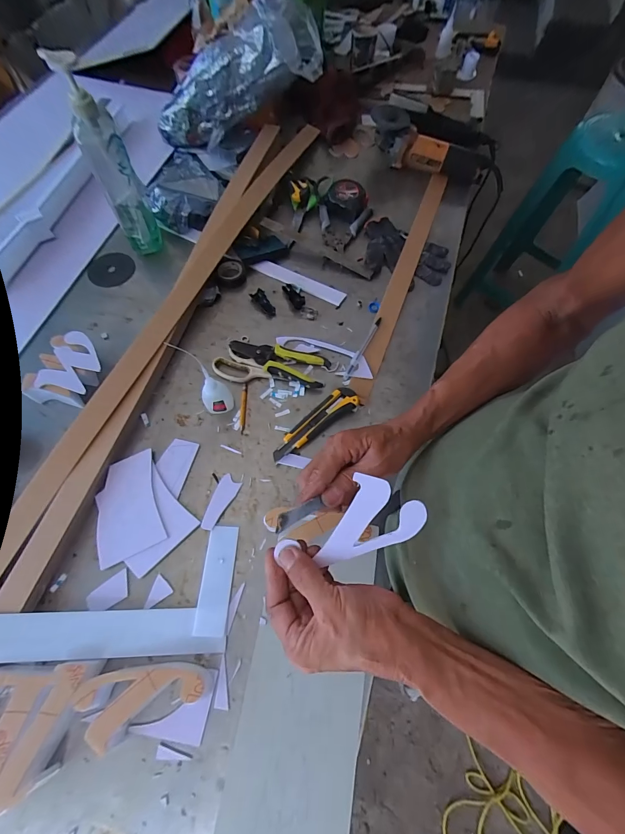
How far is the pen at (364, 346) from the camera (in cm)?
62.1
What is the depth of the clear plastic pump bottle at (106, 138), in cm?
59.4
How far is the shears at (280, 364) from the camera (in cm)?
60.4
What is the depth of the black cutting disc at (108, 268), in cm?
69.6
